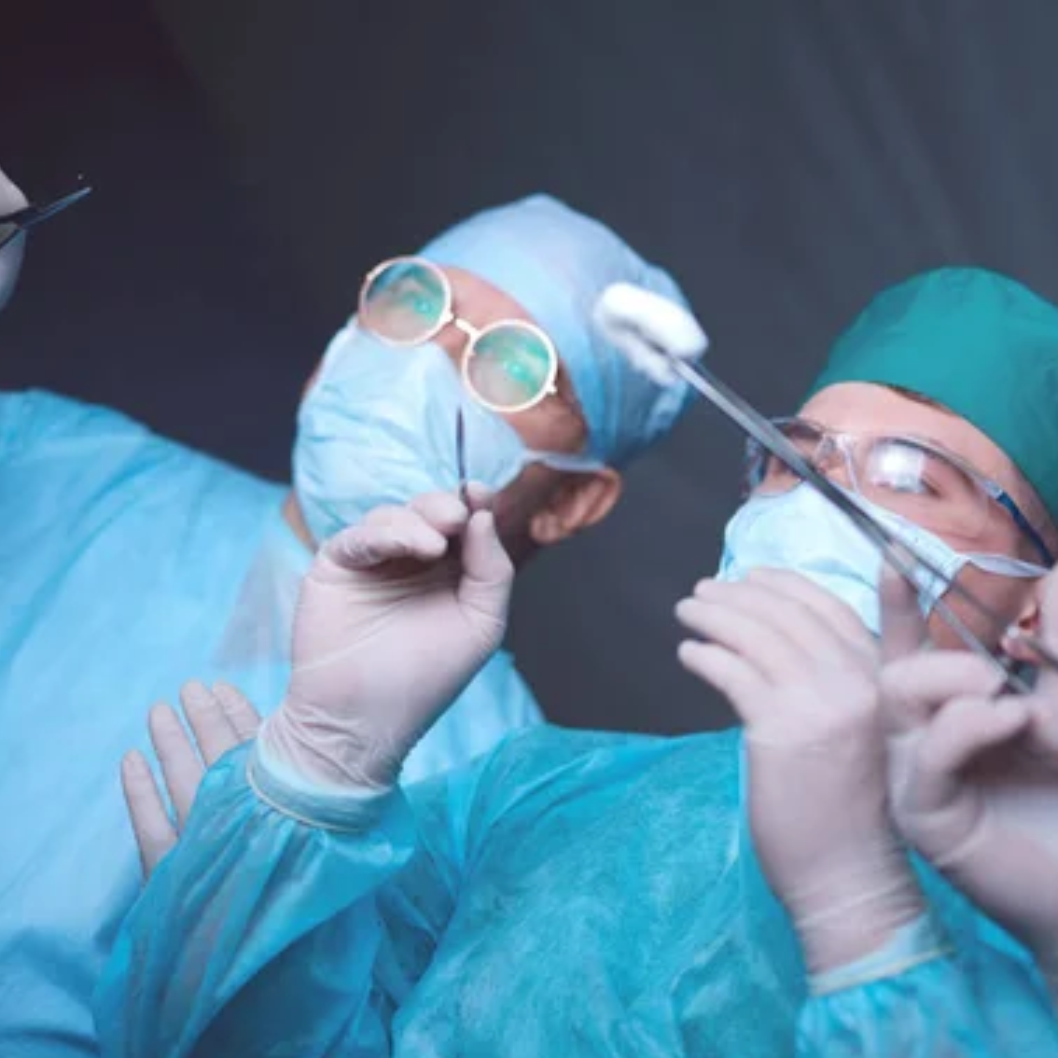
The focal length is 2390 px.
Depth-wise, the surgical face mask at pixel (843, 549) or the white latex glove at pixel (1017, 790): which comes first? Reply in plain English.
The white latex glove is nearer.
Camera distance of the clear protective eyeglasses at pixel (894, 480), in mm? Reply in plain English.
The clear protective eyeglasses at pixel (894, 480) sits about 1192 mm away.
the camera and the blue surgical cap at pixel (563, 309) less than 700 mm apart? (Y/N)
N.
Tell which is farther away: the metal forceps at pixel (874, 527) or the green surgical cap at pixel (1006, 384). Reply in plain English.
The green surgical cap is further.
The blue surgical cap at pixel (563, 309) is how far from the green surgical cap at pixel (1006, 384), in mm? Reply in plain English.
Best guess: 380 mm.
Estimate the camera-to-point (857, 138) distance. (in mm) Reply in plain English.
That's 1727 mm.
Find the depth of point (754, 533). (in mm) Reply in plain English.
1173 mm from the camera.
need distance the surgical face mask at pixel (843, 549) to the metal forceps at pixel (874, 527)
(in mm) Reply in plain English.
Looks like 131 mm.
